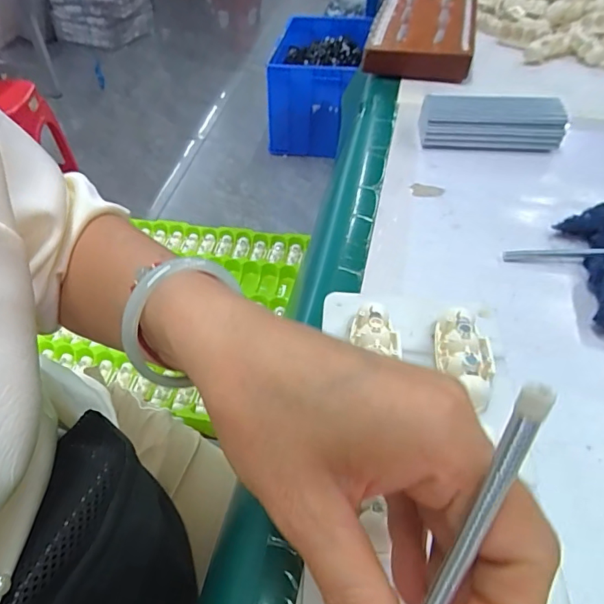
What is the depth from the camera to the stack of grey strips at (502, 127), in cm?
42.2
